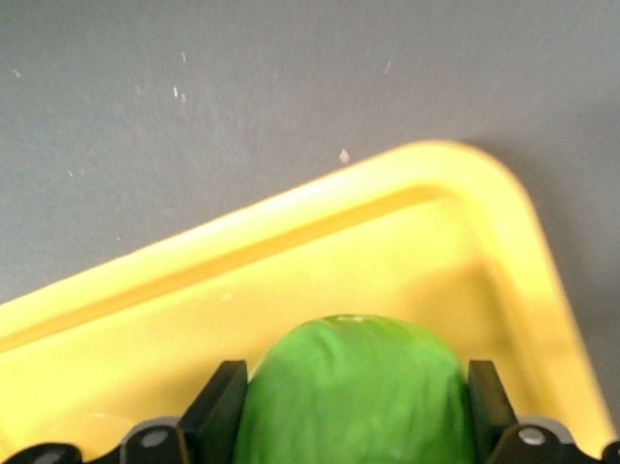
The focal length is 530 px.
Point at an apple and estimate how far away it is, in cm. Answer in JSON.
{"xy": [346, 426], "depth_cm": 12.6}
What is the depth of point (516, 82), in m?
0.206
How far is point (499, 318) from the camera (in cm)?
22.1
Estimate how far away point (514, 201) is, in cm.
18.9
